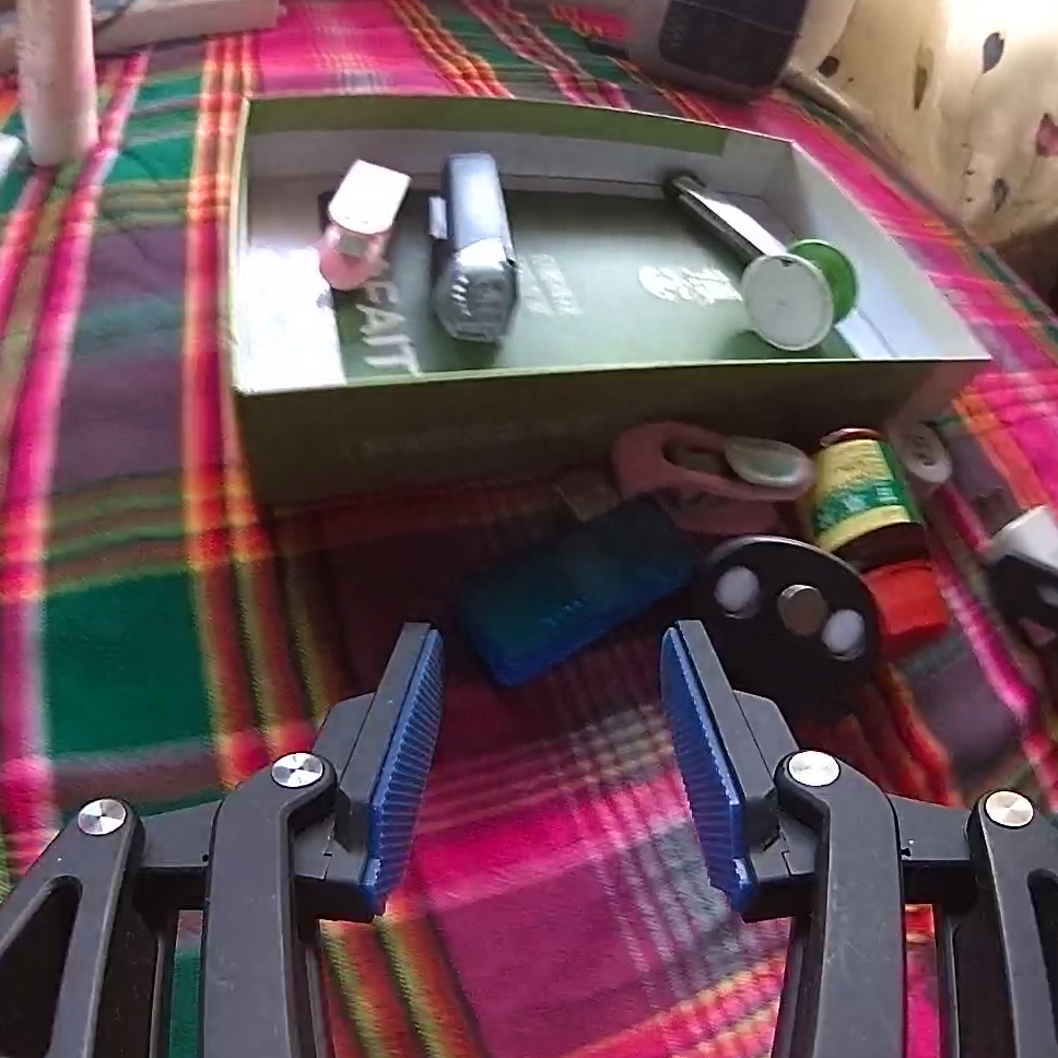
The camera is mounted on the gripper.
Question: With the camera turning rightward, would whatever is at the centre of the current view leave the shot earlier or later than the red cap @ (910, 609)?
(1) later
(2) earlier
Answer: 2

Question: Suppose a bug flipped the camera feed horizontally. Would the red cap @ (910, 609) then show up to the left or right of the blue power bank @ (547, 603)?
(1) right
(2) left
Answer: 2

